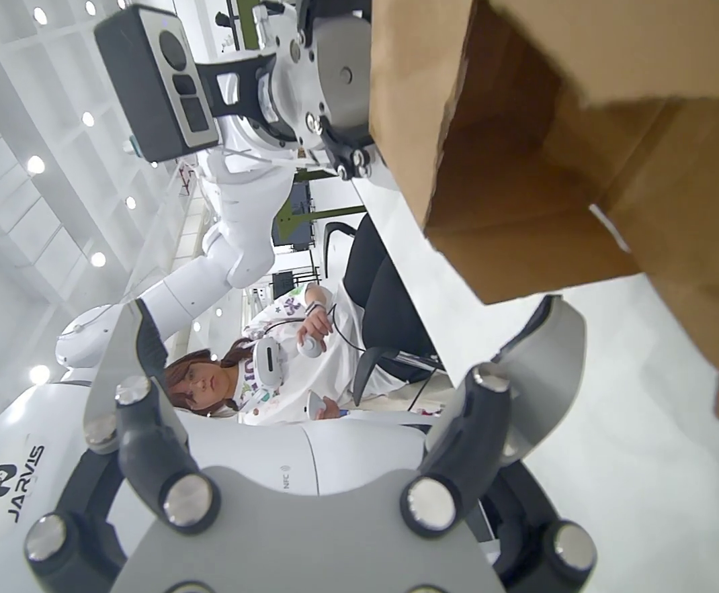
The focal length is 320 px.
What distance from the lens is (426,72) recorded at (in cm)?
9.9

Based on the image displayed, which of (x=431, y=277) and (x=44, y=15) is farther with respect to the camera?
(x=44, y=15)

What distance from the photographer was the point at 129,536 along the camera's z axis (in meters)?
0.29

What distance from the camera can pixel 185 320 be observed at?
524 millimetres

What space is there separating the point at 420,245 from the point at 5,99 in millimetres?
6143

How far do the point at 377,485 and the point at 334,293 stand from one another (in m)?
0.99

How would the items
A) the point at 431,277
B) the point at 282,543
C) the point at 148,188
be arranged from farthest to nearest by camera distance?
1. the point at 148,188
2. the point at 431,277
3. the point at 282,543

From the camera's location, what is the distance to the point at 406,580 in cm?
5.2

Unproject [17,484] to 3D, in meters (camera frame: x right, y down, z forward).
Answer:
(-0.331, 0.187, 0.259)

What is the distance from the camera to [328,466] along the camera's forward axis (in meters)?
0.43

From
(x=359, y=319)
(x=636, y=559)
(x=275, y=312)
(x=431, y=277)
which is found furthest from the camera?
(x=275, y=312)

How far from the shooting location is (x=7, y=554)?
230 millimetres

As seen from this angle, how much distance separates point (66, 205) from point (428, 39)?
6.18 m

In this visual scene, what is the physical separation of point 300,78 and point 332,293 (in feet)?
2.93

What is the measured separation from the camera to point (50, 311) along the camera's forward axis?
3825mm

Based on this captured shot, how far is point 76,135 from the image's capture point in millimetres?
4211

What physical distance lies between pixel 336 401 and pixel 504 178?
89.4 cm

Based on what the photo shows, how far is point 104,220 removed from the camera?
186.57 inches

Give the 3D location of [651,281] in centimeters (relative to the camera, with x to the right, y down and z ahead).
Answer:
(11.0, -0.6, 12.4)

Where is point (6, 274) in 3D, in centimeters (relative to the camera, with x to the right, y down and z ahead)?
(-454.5, -26.4, 339.3)

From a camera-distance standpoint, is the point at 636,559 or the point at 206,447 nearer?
the point at 636,559

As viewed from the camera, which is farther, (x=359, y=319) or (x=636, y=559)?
(x=359, y=319)

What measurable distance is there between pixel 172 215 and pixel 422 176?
24.806 ft
